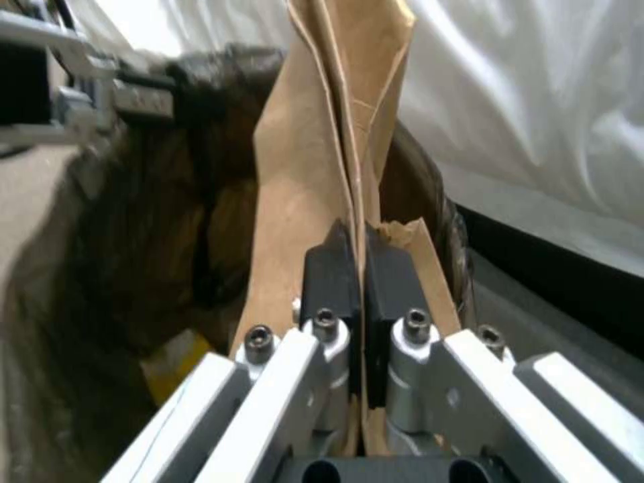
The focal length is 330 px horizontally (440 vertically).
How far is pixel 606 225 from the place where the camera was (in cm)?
32.6

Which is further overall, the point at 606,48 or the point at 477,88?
the point at 477,88

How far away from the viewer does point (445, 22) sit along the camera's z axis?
1.152ft

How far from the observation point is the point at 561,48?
0.949ft

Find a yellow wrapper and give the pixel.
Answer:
(168, 365)

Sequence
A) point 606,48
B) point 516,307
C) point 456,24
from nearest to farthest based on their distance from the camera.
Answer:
point 606,48 < point 456,24 < point 516,307

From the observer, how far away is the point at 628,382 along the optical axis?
392 mm

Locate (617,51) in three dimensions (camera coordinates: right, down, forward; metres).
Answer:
(0.235, -0.116, 0.266)

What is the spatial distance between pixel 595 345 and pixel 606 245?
0.438 ft

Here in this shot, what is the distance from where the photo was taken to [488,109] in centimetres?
35.7

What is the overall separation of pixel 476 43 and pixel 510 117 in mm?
67

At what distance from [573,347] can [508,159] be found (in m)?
0.214

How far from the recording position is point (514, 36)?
312 millimetres

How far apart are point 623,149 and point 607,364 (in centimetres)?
22.1

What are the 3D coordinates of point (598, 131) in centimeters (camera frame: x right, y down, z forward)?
(24.8, -7.6, 30.0)

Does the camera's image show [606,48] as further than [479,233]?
No

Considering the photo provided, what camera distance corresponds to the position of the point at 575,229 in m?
0.350

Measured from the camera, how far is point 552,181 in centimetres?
34.2
